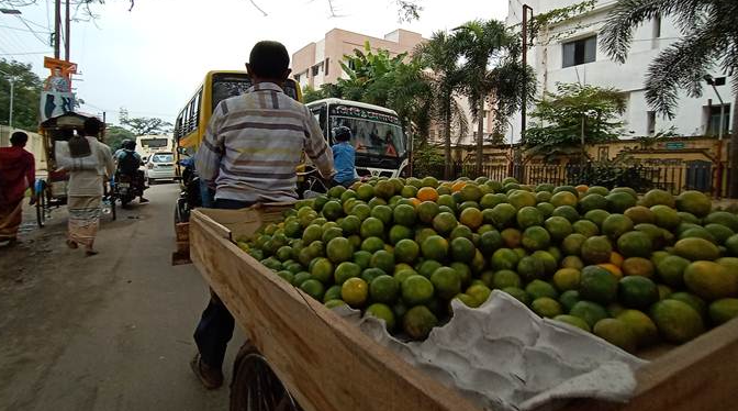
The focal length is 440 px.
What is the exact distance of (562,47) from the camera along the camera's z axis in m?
21.2

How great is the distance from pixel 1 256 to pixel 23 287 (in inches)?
73.1

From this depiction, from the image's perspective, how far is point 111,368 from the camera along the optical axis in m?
2.95

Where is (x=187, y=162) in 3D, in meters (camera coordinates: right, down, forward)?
(-3.83, -0.91, 9.18)

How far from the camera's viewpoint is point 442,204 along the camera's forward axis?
6.53 feet

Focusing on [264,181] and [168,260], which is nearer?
[264,181]

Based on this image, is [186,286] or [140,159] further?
[140,159]

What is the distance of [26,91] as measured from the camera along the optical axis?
31.1m

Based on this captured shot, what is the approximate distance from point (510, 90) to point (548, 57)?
7280 millimetres

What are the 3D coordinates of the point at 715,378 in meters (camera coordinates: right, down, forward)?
(0.61, 0.31, 0.80)

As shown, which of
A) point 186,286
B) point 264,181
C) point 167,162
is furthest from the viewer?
point 167,162

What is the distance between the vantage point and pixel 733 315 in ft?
3.65

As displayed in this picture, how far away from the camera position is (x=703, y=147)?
12.3 meters

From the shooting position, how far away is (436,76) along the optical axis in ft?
58.0

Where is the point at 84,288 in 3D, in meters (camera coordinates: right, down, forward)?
(-3.10, 0.90, 4.69)

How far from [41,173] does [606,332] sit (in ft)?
97.7

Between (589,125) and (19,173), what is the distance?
1588 centimetres

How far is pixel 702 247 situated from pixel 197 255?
83.8 inches

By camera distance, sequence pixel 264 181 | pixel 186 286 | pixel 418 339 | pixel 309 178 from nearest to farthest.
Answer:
1. pixel 418 339
2. pixel 264 181
3. pixel 186 286
4. pixel 309 178

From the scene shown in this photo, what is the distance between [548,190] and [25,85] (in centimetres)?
4030

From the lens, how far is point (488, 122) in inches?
1509

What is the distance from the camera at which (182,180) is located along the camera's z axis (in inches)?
381

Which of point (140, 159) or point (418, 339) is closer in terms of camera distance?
point (418, 339)
